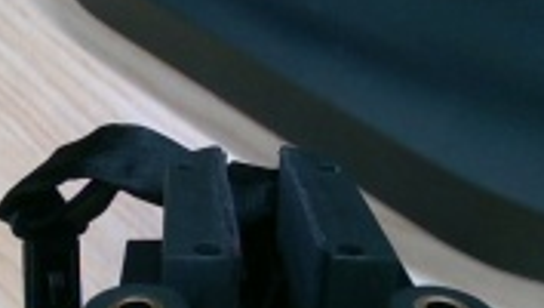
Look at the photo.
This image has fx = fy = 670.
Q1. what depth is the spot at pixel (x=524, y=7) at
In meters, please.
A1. Around 0.261 m

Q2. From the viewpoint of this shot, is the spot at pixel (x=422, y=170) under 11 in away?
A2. Yes

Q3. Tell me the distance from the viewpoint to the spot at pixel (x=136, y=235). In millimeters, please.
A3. Around 196 mm

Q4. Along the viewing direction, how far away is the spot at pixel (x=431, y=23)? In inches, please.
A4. Around 10.0 in

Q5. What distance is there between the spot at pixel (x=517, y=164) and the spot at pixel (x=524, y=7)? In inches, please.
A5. Around 3.0 in

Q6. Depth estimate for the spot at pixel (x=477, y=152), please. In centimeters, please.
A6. Around 21.7 cm

